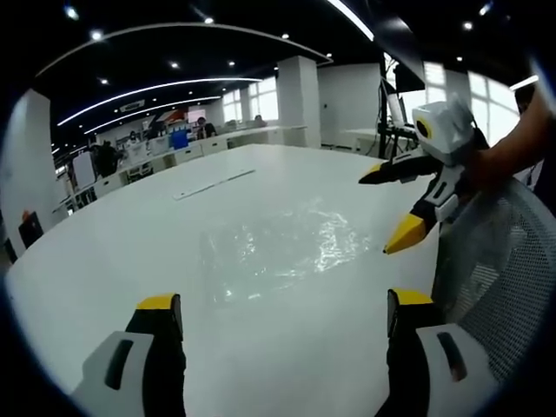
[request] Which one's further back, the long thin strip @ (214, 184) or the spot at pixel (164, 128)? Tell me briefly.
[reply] The spot at pixel (164, 128) lies farther out.
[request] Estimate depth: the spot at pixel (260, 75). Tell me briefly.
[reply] The spot at pixel (260, 75) sits about 455.5 centimeters away.
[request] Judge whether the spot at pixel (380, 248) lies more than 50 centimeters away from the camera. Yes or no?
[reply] No
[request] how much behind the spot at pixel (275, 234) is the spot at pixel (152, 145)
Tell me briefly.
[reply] Just about 154.9 centimeters.
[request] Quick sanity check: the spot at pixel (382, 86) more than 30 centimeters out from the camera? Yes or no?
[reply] Yes
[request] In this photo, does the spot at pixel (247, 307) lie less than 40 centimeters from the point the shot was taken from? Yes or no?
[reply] Yes
